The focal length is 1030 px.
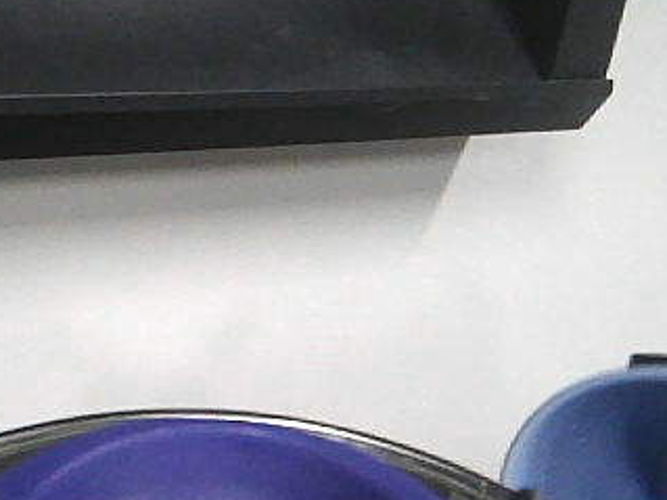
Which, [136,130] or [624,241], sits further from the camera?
[624,241]

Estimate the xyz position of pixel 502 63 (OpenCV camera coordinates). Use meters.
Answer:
(0.069, -0.076, 0.443)

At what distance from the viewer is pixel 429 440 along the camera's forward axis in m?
0.563

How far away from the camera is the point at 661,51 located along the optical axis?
22.07 inches

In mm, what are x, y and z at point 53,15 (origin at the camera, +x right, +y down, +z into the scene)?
(-93, -78, 338)

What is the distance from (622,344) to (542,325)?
7.0cm

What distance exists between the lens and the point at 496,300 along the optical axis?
559mm

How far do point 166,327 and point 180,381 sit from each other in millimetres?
29

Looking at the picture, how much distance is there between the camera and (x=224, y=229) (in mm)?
451

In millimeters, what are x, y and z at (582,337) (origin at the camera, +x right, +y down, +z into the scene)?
(140, 50, 608)

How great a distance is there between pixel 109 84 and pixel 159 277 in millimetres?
117

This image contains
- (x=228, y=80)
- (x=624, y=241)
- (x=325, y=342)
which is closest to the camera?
(x=228, y=80)

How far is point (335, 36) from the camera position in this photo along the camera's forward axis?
1.325 ft

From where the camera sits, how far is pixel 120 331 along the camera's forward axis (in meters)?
0.434

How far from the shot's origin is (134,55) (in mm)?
352

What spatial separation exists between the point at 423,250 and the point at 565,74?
0.115m

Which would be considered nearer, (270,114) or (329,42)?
(270,114)

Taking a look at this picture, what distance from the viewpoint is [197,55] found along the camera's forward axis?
36.7 cm

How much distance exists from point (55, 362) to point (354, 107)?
16.1cm

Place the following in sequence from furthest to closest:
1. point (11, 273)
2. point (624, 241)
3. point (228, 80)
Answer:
point (624, 241) → point (11, 273) → point (228, 80)

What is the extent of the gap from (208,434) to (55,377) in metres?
0.320

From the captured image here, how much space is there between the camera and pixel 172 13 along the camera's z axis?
1.198ft
